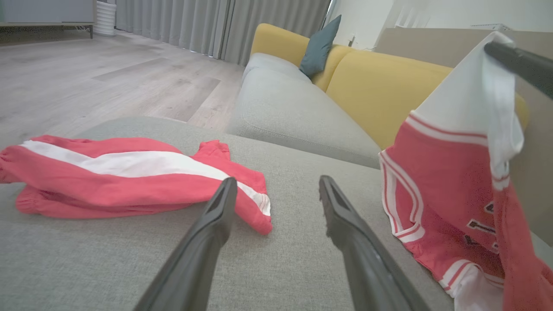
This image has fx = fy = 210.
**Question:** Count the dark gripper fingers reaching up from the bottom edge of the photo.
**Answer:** Two

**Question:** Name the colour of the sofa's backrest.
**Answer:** Yellow

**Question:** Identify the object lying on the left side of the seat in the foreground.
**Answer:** It is a red piece of clothing or fabric with a white stripe.

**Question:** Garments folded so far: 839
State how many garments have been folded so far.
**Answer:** 839 garments

**Question:** Can you see whether the hanging red-and-white garment near [436, 190] or pixel [396, 185] is farther from the camera?
**Answer:** Pixel [396, 185].

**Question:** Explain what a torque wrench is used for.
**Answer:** A torque wrench is used to tighten a bolt or nut to a specific torque.

**Question:** please estimate depth for pixel [268, 61]
**Answer:** 187.9 cm.

